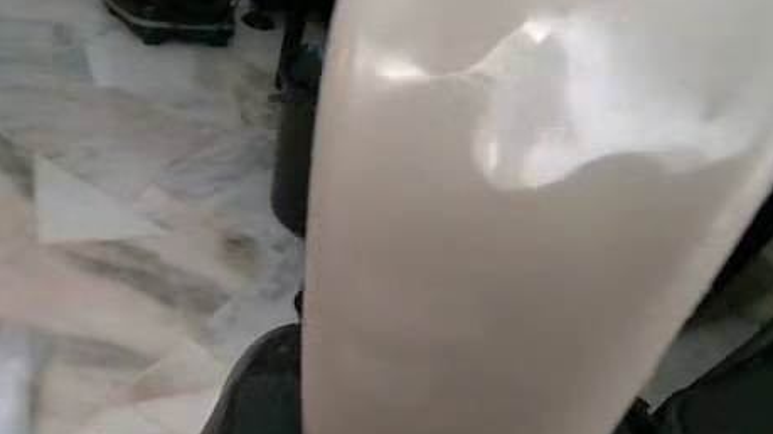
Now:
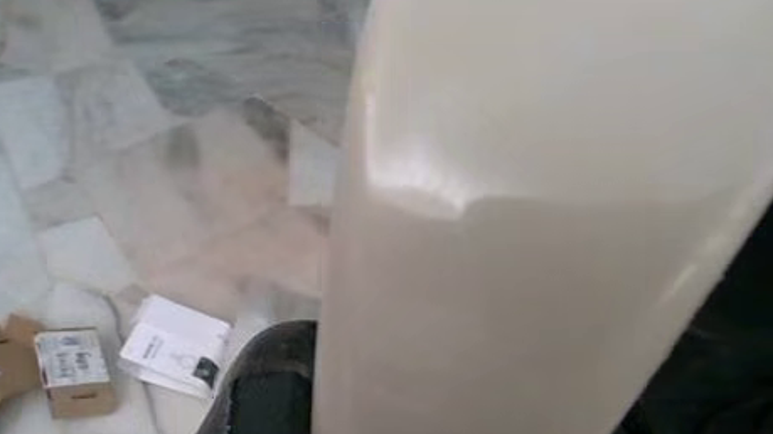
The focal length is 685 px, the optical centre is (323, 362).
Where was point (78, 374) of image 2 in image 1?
out of view
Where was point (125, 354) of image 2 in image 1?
out of view
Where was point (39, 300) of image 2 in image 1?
out of view
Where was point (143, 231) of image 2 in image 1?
out of view
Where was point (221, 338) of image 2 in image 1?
out of view
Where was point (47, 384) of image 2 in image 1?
out of view
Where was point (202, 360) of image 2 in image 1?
out of view
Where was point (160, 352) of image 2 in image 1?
out of view
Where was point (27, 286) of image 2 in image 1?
out of view
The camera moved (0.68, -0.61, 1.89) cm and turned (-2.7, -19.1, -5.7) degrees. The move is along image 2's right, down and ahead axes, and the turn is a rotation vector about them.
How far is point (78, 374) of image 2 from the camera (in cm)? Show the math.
Match in image 1: out of view, so can't triangulate
Estimated depth ≈ 87.9 cm
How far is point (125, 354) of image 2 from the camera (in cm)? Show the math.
Match in image 1: out of view, so can't triangulate
Estimated depth ≈ 91.3 cm
